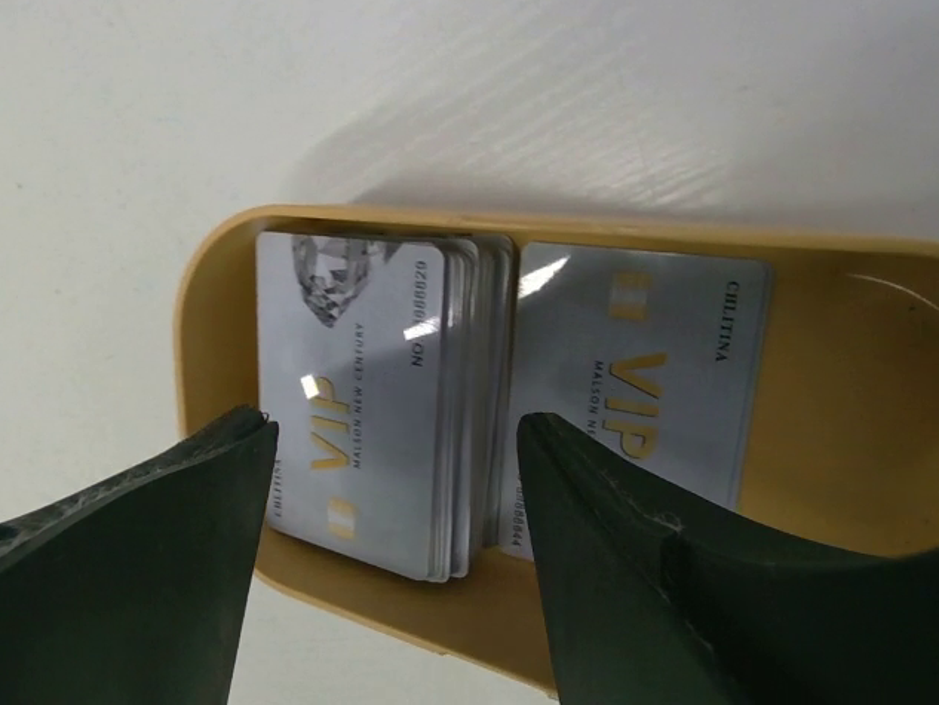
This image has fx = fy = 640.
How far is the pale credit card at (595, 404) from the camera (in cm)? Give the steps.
Actual size ~ 5.4 cm
Opposite edges: (510, 398), (748, 417)
Size in pixels = sqrt((748 - 510)**2 + (417 - 398)**2) = 239 px
Distance from the camera = focal length * actual size / size in pixels = 640 * 5.4 / 239 = 14.5 cm
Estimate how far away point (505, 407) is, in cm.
16.0
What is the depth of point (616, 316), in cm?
14.9
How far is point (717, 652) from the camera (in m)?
0.06
